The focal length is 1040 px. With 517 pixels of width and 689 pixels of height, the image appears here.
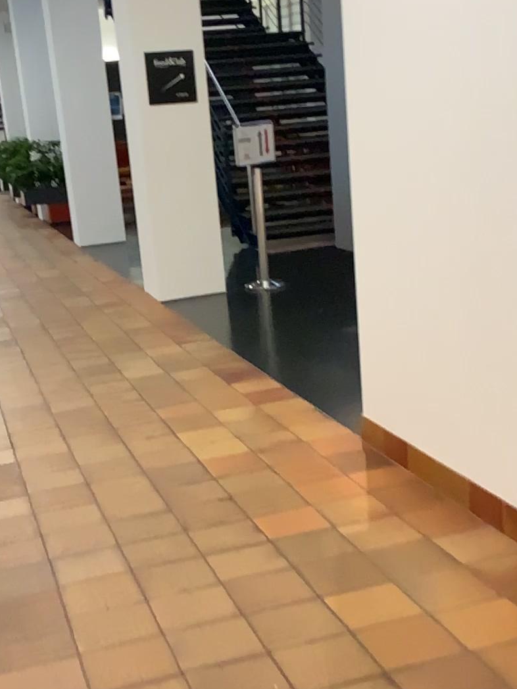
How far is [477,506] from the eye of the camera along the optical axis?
3.83m

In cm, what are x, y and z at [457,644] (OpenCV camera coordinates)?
(56, 84, 289)

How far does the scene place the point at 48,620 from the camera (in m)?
3.26

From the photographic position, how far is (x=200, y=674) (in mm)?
2850

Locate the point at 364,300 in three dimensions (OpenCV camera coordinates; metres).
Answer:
(0.45, -0.19, 4.45)

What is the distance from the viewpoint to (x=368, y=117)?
4.19m

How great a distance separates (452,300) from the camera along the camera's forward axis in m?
3.76

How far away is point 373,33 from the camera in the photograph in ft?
13.2

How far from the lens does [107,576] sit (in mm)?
3561

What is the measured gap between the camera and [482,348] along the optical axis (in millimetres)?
3588

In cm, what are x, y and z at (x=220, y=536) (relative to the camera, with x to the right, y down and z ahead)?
(-14, 71, 383)

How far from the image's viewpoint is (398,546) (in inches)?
142
